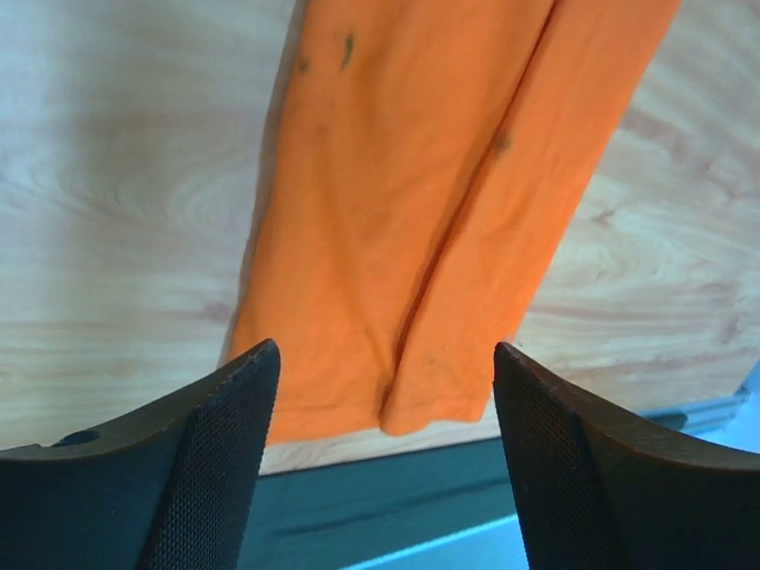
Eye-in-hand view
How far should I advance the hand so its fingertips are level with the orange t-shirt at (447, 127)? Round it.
approximately 13 cm
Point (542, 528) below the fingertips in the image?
yes
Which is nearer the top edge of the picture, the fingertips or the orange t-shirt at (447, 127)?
the orange t-shirt at (447, 127)
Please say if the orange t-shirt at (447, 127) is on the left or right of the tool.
right
